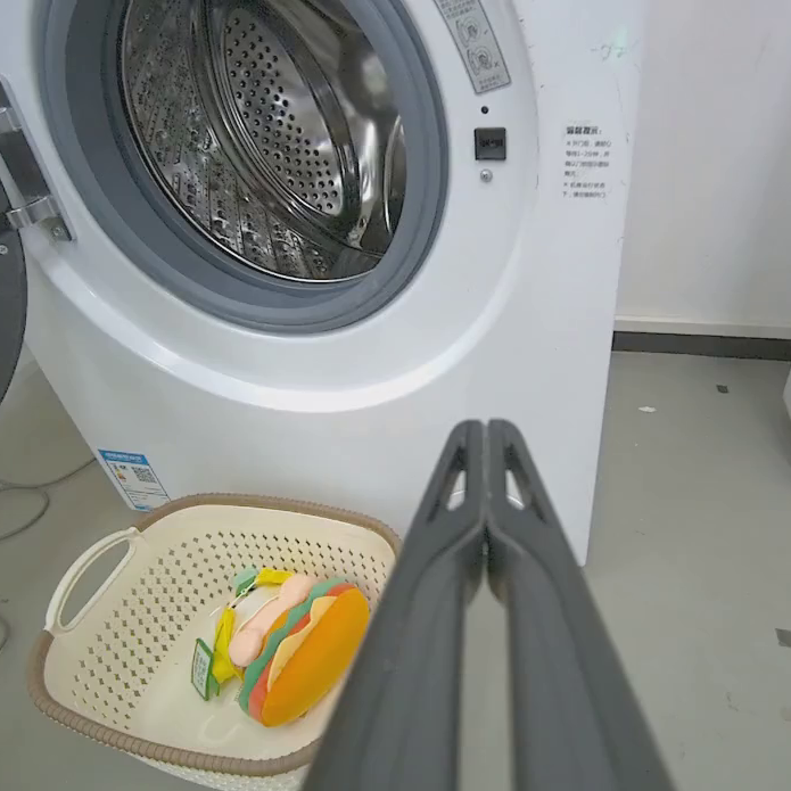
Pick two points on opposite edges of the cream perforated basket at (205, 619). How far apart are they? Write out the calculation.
True size ~ 25.1 cm
Endpoints: (147, 763), (257, 496)
Size in pixels = sqrt((257 - 147)**2 + (763 - 496)**2) = 289 px
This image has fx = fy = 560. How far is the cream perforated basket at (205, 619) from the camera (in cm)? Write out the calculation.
Distance from the camera = focal length * true size / size in pixels = 560 * 25.1 / 289 = 48.6 cm
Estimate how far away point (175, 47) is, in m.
0.585
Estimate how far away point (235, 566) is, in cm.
63.4
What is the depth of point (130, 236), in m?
0.505
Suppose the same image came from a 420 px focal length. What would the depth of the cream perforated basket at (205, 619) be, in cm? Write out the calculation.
Distance from the camera = focal length * true size / size in pixels = 420 * 25.1 / 289 = 36.5 cm
